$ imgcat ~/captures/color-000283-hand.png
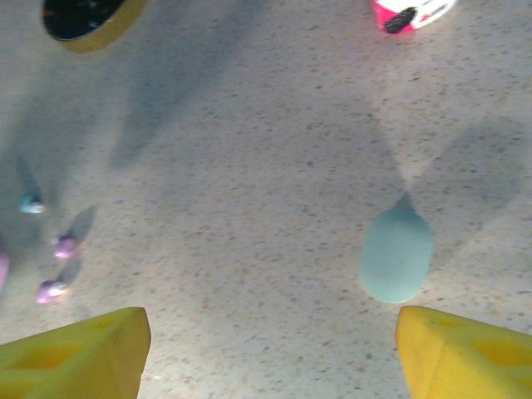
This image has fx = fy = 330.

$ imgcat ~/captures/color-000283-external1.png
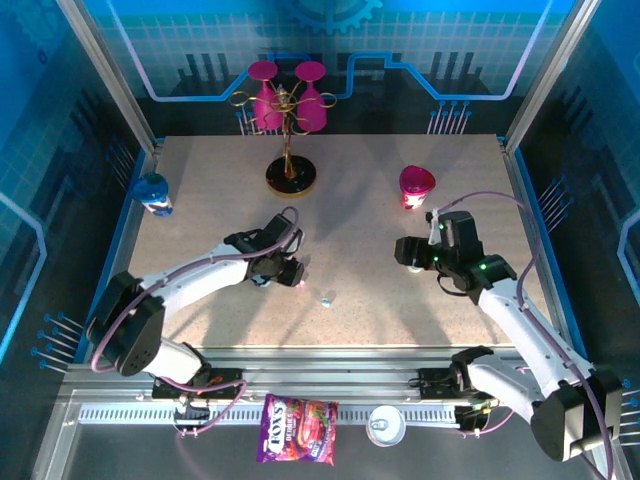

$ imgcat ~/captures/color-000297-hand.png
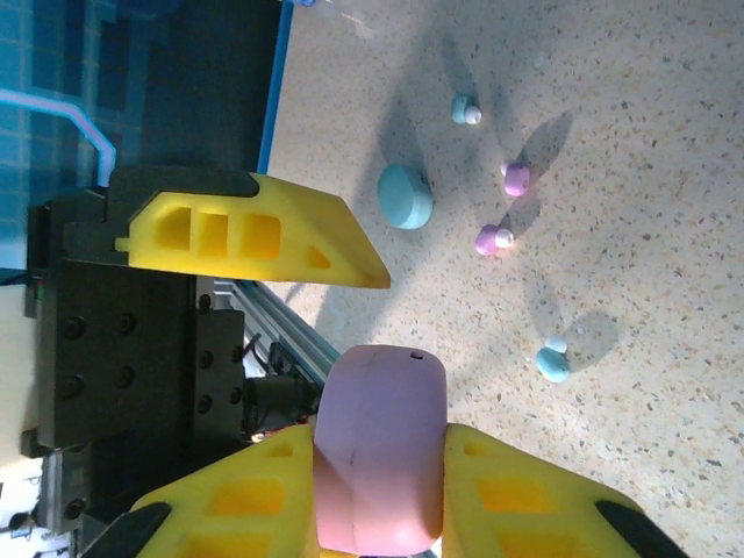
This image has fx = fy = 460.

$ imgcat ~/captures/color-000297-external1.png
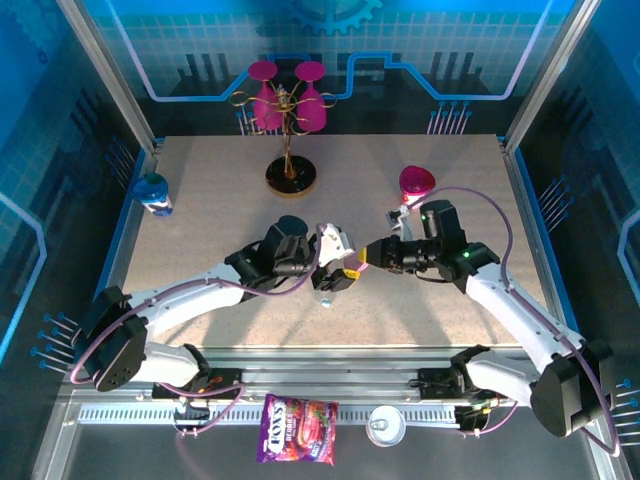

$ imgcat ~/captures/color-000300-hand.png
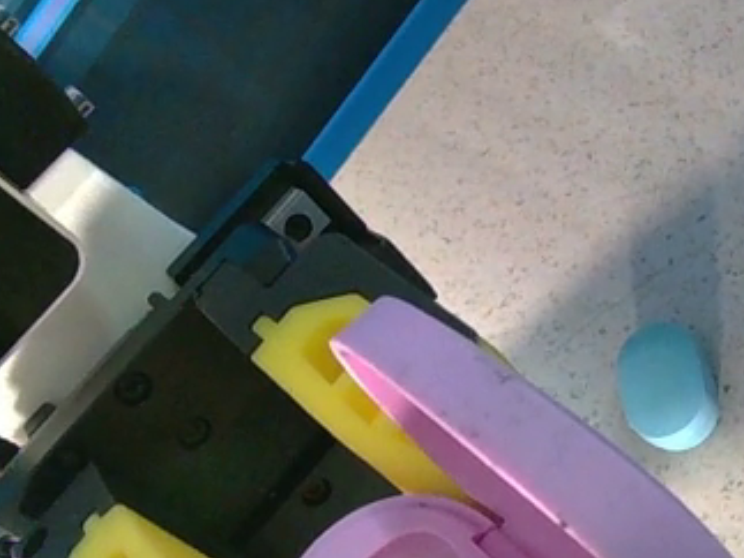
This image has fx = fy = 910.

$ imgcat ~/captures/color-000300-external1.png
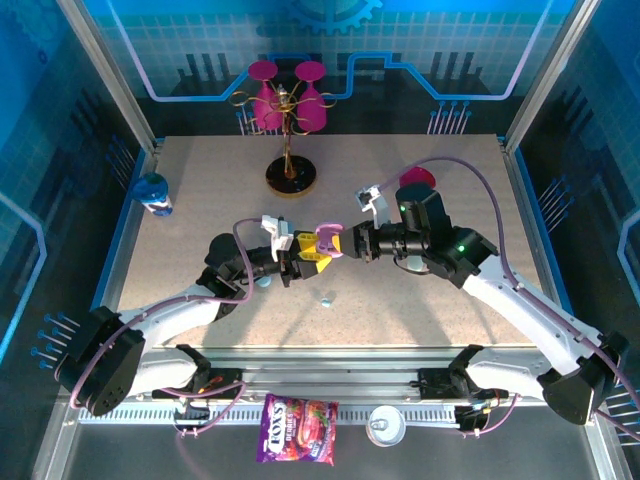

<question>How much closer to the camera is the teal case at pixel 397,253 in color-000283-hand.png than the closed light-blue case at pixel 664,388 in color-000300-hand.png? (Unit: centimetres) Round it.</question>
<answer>19 centimeters</answer>
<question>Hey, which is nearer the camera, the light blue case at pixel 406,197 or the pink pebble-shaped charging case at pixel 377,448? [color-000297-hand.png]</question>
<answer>the pink pebble-shaped charging case</answer>
